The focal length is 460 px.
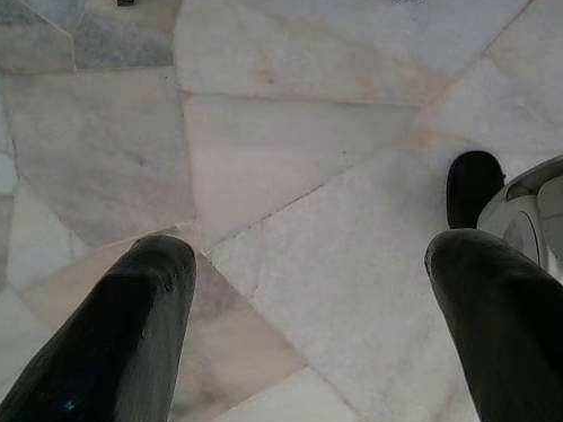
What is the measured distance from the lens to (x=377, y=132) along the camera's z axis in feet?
2.025

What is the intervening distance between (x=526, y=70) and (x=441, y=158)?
0.146 m

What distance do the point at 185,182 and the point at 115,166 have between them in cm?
11.7

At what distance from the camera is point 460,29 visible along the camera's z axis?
1.919 feet

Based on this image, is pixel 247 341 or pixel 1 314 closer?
pixel 247 341

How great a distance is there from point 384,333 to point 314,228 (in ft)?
0.585

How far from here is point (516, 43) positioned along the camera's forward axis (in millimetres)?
574

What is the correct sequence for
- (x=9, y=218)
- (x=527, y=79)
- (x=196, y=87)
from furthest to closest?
(x=9, y=218) > (x=196, y=87) > (x=527, y=79)

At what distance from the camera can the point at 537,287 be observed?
6.9cm

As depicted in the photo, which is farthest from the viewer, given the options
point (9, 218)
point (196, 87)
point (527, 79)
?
point (9, 218)

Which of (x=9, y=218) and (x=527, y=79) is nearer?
(x=527, y=79)

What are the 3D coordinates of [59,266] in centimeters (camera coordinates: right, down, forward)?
(-36.5, 9.2, 75.5)

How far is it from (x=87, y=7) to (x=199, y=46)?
18.7cm

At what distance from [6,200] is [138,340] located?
82.6 centimetres

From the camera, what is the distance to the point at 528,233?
301 millimetres

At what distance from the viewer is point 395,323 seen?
636 mm

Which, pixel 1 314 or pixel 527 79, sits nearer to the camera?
pixel 527 79

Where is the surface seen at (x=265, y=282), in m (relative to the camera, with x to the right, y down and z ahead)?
(-0.022, 0.106, 0.672)

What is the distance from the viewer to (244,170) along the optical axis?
66.2 centimetres

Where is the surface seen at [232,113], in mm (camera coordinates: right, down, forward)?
(-68, -137, 657)

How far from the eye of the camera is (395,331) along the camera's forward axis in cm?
63.7

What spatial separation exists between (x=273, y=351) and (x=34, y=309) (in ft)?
1.389

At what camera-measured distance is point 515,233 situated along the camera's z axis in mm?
332
